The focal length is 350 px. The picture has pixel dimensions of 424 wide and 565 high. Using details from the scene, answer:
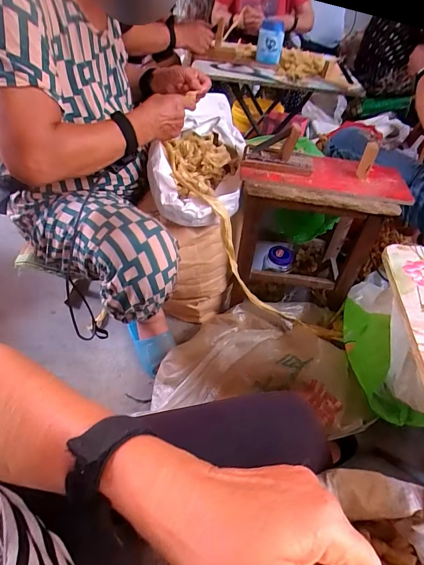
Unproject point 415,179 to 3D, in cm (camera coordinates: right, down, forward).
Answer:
(51.0, -25.9, 87.8)

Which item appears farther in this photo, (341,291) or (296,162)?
(341,291)

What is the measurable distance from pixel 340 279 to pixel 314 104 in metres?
1.257

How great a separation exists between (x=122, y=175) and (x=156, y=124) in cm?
14.6

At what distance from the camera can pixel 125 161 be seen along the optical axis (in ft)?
2.187

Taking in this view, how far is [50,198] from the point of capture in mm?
709

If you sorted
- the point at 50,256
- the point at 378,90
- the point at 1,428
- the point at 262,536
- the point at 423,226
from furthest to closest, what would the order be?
the point at 378,90 → the point at 423,226 → the point at 50,256 → the point at 1,428 → the point at 262,536

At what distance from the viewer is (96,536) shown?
339mm

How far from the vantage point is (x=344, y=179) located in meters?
0.785

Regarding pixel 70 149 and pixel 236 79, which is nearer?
pixel 70 149

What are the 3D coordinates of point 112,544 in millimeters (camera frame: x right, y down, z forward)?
(-96, 253, 337)

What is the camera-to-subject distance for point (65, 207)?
0.672 metres

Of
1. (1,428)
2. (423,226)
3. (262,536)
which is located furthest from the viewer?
(423,226)

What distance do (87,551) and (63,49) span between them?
0.706m

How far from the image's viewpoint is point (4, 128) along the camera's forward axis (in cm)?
52.1

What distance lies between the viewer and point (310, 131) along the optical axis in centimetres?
186.1

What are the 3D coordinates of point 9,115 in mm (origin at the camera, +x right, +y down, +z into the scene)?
(-296, -245, 512)

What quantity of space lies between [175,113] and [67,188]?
26.6cm

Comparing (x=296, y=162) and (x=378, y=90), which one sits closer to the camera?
(x=296, y=162)

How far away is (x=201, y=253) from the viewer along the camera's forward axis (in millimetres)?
851

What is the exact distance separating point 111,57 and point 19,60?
23.2cm

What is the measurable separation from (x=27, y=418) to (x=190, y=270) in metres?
0.651

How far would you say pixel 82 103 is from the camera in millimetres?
666
